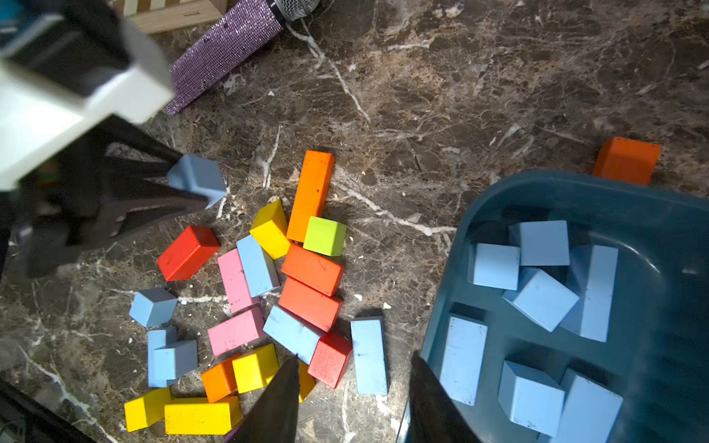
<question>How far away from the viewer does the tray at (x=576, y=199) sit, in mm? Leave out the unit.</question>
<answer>169</answer>
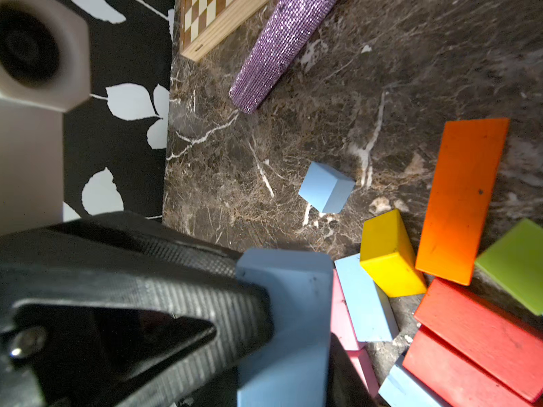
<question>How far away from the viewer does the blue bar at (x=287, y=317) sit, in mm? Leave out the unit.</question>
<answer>63</answer>
